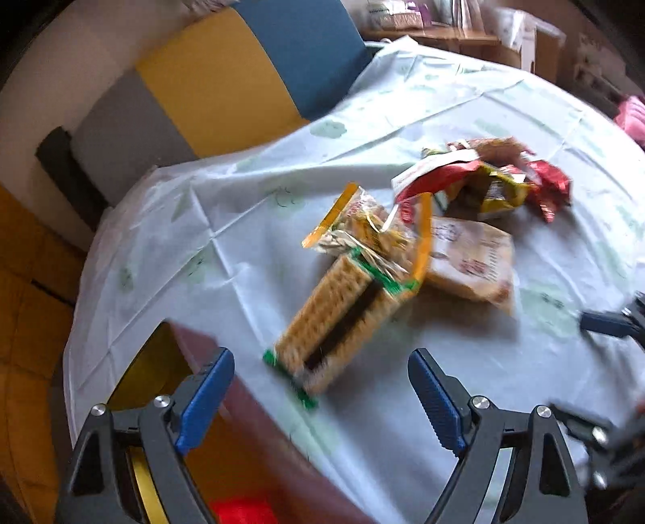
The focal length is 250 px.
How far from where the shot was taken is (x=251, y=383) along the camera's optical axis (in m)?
0.175

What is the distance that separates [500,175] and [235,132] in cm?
79.5

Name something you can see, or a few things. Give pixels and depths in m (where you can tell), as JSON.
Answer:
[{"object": "long wafer pack", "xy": [339, 323], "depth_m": 0.147}, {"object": "red packet", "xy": [238, 512]}]

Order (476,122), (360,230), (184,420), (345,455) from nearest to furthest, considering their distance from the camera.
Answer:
(184,420)
(345,455)
(360,230)
(476,122)

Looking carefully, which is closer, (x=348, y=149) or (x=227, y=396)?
(x=227, y=396)

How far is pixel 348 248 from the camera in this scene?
17.5 centimetres

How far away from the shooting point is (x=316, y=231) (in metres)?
0.201

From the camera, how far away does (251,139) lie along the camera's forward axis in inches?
28.41

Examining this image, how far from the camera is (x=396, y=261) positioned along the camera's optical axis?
0.157 m

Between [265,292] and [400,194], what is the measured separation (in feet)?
0.458

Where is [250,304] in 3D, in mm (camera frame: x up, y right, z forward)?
(-20, -59, 207)

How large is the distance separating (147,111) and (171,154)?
18.6cm

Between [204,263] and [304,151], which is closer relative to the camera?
[204,263]

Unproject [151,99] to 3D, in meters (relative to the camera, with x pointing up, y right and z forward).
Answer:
(0.574, -0.531, 0.482)

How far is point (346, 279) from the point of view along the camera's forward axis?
14.8 cm

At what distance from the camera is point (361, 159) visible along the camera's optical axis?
0.243m

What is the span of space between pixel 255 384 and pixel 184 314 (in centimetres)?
11.5

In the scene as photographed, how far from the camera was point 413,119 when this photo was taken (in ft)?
0.885
